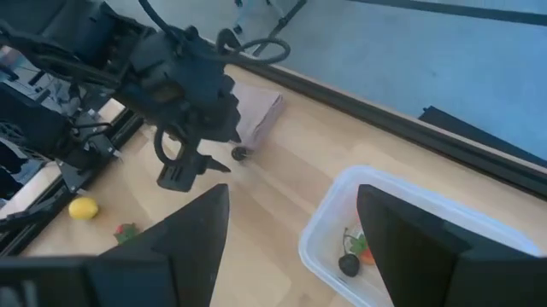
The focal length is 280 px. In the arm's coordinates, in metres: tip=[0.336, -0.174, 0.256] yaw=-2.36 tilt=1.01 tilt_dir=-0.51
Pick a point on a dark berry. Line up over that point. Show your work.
Dark berry: pixel (349, 264)
Going straight down, the gripper lands at: (376, 291)
Gap right in the picture ≈ -0.023 m
Gap up in the picture ≈ 0.027 m
Picture right, in the arm's axes = (cos(yaw), sin(yaw)) = (cos(-2.36), sin(-2.36)) = (-0.710, -0.704)
Picture up, in the arm's axes = (-sin(yaw), cos(yaw)) = (0.704, -0.710)
Move = gap right * picture right + gap up * picture up = -0.023 * (-0.710, -0.704) + 0.027 * (0.704, -0.710) = (0.035, -0.003) m
New position = tip + move = (0.336, -0.174) + (0.035, -0.003) = (0.371, -0.177) m
Length of the move = sqrt(0.035^2 + (-0.003)^2) = 0.035 m
Lined up before moving (within 0.02 m)? 0.035 >= 0.02, so no
